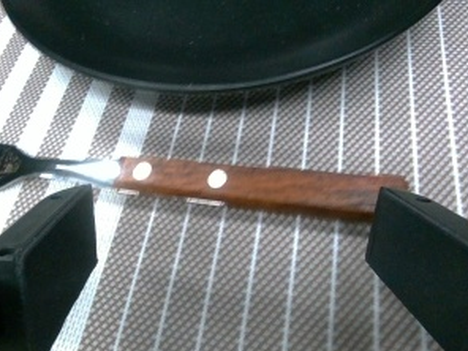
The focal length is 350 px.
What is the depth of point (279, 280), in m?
0.111
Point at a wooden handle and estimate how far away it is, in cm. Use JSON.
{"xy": [271, 188], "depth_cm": 11.4}
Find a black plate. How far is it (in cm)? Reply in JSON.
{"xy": [163, 45], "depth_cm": 14.9}
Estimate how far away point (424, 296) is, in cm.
7.3
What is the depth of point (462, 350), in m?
0.065
